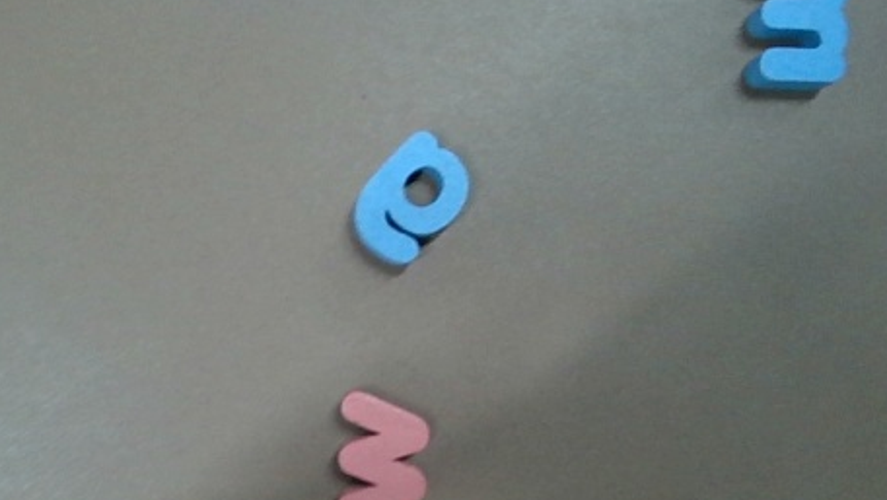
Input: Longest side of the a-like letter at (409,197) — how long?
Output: 3.5 cm
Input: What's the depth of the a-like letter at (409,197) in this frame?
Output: 20.8 cm
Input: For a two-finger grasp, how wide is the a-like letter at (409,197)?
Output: 2.4 cm
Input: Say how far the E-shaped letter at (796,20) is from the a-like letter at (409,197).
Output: 11.6 cm
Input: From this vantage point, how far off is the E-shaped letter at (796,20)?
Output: 20.4 cm
